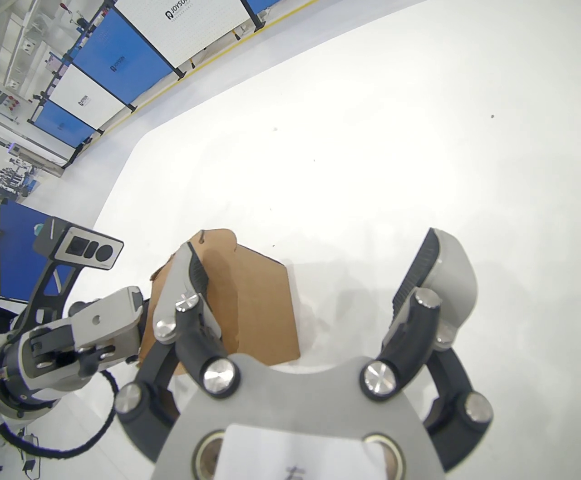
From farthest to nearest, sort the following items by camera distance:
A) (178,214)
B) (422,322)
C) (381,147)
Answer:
(178,214), (381,147), (422,322)

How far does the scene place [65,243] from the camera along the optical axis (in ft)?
0.578

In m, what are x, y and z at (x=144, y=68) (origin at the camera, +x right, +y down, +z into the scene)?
(-2.392, -2.541, 3.170)

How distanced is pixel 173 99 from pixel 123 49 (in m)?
1.075

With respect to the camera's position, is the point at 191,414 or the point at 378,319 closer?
the point at 191,414

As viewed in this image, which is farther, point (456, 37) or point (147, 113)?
point (147, 113)

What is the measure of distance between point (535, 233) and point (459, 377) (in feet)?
0.439

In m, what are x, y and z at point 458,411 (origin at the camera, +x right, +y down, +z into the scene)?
(0.045, 0.051, 0.060)

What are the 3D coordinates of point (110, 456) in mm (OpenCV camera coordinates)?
(-217, 256, 220)

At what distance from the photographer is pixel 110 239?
21.6 cm

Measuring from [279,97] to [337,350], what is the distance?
37.5 cm

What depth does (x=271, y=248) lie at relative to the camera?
235mm

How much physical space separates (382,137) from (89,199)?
3.915 m

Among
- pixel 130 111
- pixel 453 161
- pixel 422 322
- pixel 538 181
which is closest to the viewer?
pixel 422 322

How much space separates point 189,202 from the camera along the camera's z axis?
0.351 meters

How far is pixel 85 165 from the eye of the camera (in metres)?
3.739

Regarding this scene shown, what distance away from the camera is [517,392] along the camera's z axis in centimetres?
11.5

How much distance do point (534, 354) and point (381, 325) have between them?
0.279 ft

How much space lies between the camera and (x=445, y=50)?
0.238 meters

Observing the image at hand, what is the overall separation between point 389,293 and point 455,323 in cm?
8.6

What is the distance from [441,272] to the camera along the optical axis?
0.082 m

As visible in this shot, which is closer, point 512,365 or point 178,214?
point 512,365

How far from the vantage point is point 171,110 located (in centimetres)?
276.7
